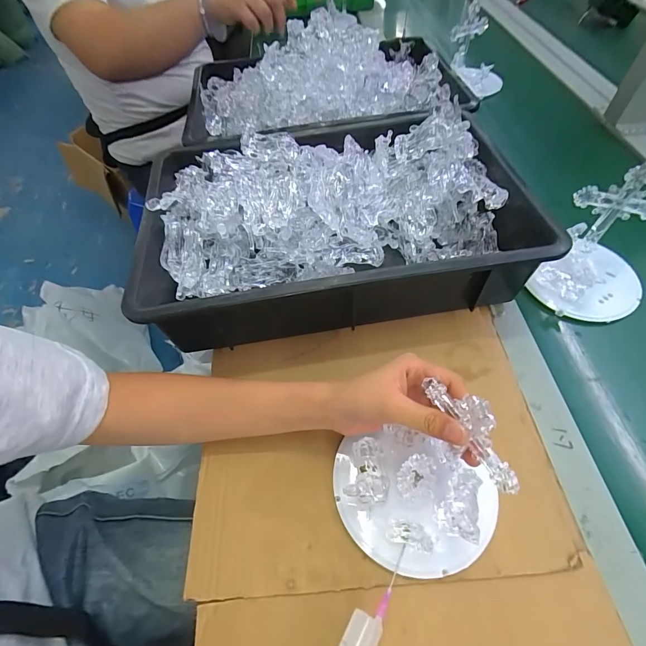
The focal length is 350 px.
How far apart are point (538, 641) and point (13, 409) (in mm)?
387

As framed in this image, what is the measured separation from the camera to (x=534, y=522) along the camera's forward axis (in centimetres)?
28.0

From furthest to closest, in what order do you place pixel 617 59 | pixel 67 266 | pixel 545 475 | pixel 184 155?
pixel 67 266
pixel 617 59
pixel 184 155
pixel 545 475

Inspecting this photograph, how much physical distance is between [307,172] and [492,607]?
1.448ft

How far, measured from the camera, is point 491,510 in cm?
27.9

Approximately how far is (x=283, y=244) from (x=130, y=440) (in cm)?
25.8

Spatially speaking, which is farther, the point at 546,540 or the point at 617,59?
the point at 617,59

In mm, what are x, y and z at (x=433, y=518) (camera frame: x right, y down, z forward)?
(84, 149, 268)

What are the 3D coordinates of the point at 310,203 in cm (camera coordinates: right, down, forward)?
(-1.4, -13.7, 40.4)

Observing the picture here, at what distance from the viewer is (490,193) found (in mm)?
384

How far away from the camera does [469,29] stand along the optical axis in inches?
25.31

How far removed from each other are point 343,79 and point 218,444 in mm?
500

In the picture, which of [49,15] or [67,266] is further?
[67,266]

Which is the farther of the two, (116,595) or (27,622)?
(116,595)

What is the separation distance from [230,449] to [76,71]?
0.86 m

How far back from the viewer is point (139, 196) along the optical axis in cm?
102.1

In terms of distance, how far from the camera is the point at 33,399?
245 millimetres

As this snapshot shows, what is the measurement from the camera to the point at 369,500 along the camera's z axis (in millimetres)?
284

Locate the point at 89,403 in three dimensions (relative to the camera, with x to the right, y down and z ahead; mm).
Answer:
(-186, 64, 280)

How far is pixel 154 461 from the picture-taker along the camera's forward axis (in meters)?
0.61

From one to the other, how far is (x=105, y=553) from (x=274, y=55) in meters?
0.65

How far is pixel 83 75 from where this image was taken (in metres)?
0.72

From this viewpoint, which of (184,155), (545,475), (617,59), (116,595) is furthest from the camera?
(617,59)
